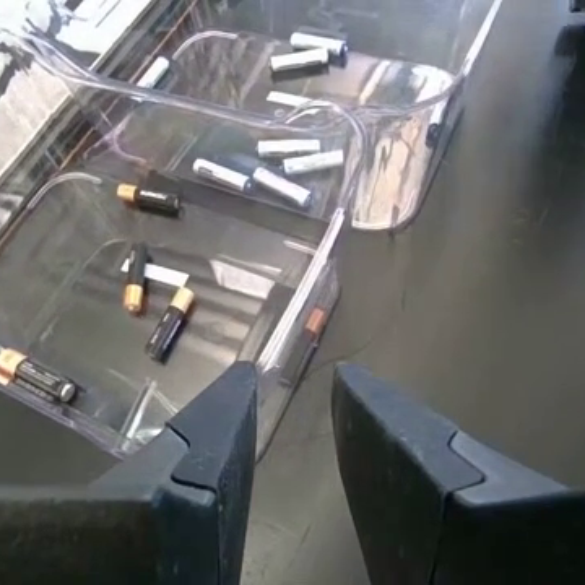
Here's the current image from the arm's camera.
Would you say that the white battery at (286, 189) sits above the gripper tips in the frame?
yep
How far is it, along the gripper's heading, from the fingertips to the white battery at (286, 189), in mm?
about 238 mm
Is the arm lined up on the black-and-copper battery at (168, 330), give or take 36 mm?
nope
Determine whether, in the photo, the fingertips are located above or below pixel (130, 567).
above
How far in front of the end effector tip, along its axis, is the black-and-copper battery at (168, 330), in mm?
about 179 mm
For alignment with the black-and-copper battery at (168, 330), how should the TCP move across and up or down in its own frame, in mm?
56 mm left; 65 mm down
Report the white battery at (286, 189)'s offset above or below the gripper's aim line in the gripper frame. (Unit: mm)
6 mm up
